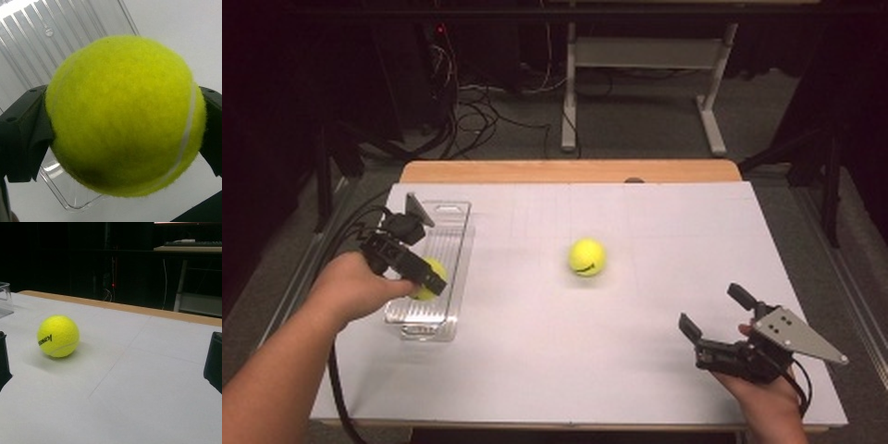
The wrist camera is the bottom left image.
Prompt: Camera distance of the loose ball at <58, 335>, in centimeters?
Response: 28.8 centimeters

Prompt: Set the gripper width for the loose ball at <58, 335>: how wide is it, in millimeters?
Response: 62 millimeters

